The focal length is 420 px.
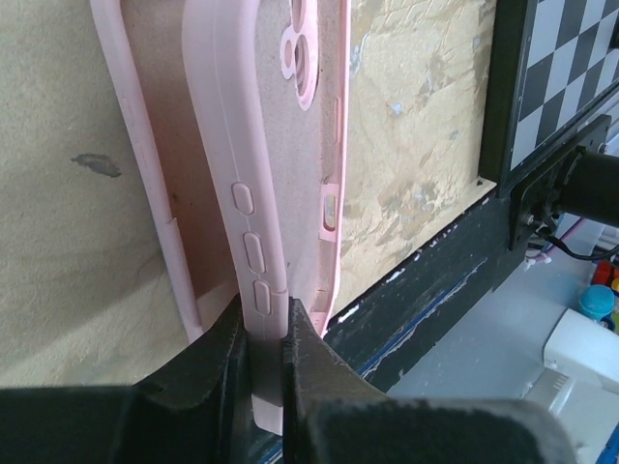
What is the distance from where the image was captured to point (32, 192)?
0.116 meters

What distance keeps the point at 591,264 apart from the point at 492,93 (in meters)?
0.610

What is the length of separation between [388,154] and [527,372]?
0.656 m

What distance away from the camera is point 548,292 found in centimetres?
59.6

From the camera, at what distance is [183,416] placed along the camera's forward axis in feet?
0.163

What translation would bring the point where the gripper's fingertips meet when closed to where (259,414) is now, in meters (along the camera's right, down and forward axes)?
(-0.001, 0.031, -0.020)

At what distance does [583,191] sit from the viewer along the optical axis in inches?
15.72

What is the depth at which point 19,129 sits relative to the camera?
10.8 cm

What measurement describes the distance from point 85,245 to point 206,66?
8.6cm

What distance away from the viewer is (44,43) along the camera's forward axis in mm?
105

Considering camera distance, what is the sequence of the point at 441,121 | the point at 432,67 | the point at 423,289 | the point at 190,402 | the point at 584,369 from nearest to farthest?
the point at 190,402 < the point at 432,67 < the point at 441,121 < the point at 423,289 < the point at 584,369

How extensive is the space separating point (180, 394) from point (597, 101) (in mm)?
443

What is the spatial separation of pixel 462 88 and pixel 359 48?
100 millimetres

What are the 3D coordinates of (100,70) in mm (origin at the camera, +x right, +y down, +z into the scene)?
(-60, -46, 116)

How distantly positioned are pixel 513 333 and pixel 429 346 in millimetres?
247

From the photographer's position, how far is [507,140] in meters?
0.278

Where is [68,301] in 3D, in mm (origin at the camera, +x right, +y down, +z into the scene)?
(-81, 23, 135)

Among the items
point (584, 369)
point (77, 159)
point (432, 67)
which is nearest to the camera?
point (77, 159)

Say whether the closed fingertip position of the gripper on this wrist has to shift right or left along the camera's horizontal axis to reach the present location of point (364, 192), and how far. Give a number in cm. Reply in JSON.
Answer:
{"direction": "right", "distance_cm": 4.4}

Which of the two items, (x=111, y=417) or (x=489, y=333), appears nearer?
(x=111, y=417)

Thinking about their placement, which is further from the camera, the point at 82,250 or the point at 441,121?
the point at 441,121

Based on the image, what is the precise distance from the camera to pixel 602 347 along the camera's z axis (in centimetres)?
68.3

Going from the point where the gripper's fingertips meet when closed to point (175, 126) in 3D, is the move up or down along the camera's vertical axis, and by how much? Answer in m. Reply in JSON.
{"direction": "up", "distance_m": 0.057}

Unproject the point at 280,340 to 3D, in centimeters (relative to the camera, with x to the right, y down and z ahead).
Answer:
(-0.8, 2.9, 11.0)

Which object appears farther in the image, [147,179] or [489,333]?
[489,333]

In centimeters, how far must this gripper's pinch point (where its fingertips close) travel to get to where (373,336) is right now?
15.8

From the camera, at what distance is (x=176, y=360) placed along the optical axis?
0.286 ft
